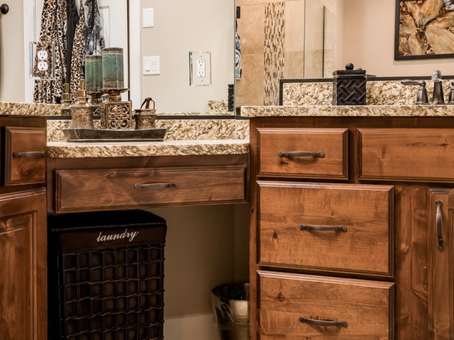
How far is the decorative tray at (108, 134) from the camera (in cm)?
202.7
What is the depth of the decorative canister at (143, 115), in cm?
210.4
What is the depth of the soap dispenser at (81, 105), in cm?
206.6
